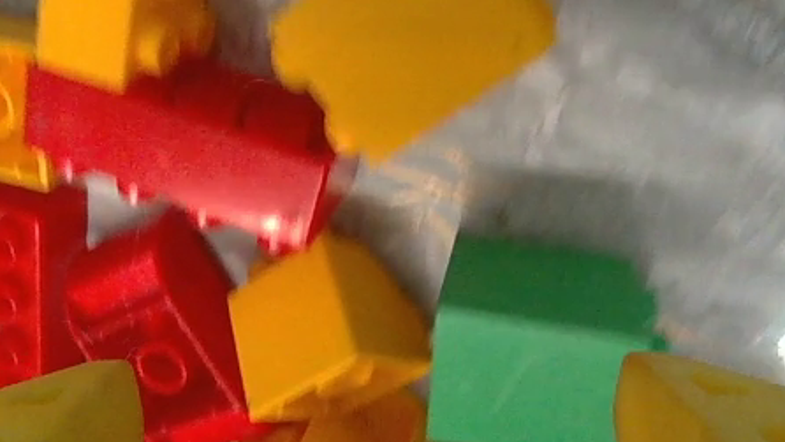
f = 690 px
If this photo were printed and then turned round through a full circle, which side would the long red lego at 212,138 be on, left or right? left
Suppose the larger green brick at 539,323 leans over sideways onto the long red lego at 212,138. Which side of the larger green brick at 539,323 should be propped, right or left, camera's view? left
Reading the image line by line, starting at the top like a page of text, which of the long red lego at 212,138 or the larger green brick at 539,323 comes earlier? the long red lego
